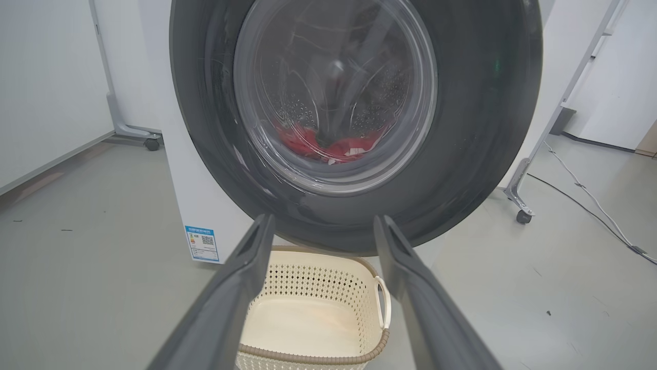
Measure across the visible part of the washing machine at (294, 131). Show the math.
Actual size: about 50.1 cm
Edge pixels: (162, 131), (526, 131)
Apparent size = 526 - 162 = 364 px
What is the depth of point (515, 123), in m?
0.25
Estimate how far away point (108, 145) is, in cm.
93.7
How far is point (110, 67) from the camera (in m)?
0.88
